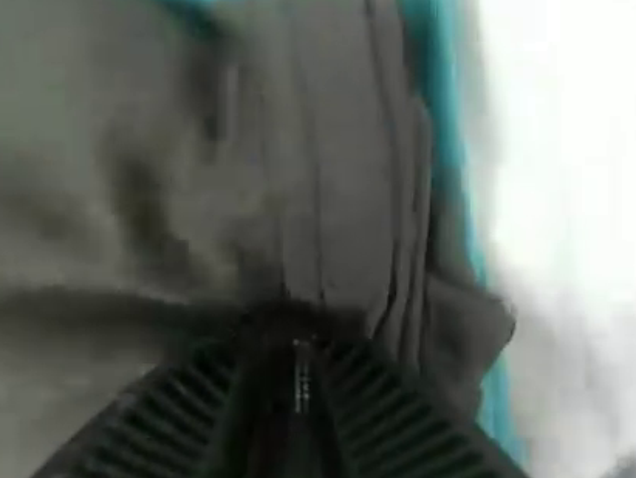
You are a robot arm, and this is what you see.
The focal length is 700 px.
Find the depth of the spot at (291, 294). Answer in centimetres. 11.7 cm.
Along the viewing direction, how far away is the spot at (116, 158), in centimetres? 10.9 cm.
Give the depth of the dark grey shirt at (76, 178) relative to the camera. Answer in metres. 0.108 m.
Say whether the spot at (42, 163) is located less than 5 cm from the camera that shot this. No.
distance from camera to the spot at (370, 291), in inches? 4.5 in.
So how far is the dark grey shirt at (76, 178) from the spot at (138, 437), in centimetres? 4.0 cm.
